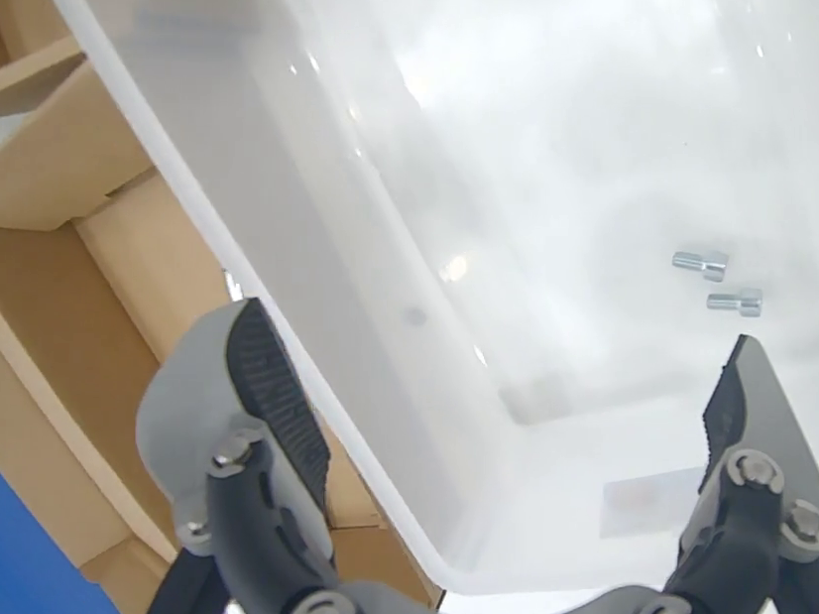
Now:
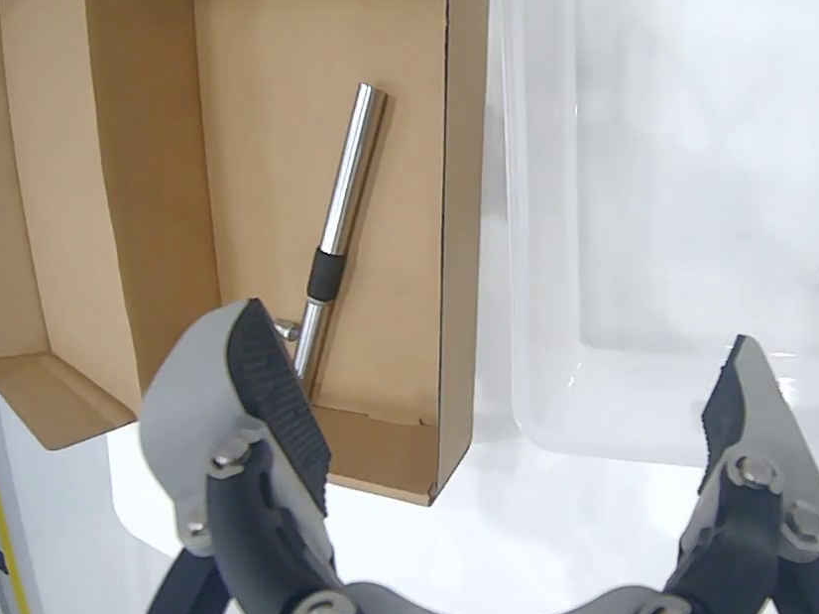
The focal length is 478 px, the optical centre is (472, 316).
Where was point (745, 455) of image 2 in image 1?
on the gripper
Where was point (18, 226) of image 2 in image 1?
[60, 452]
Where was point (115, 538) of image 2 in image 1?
hidden
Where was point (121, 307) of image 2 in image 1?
[146, 509]
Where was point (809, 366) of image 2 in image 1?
hidden
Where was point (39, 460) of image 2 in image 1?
hidden
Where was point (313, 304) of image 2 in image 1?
hidden
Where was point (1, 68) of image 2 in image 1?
out of view
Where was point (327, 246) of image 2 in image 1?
hidden
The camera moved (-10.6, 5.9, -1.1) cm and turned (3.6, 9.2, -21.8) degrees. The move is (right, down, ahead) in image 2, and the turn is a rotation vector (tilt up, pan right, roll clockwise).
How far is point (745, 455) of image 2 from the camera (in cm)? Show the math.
Same point in image 1: it moves with the camera, so can't triangulate
Estimated depth ≈ 8.6 cm
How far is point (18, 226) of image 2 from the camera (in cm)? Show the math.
Same point in image 1: (60, 452)
Lens distortion: too large to triangulate
Estimated depth ≈ 36.4 cm
